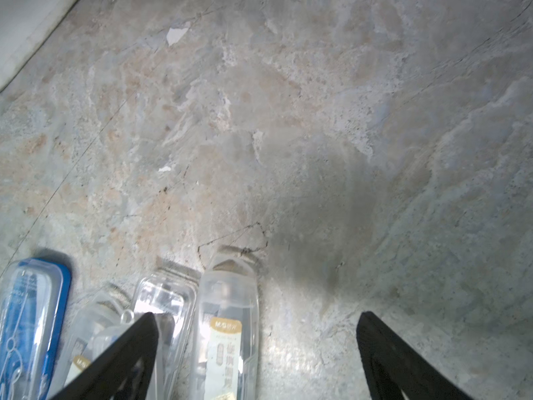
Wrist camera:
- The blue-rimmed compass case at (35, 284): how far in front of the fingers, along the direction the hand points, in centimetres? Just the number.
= 7.0
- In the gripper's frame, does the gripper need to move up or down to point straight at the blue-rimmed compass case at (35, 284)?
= down
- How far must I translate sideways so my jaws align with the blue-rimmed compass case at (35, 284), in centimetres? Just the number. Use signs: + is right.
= -17.8
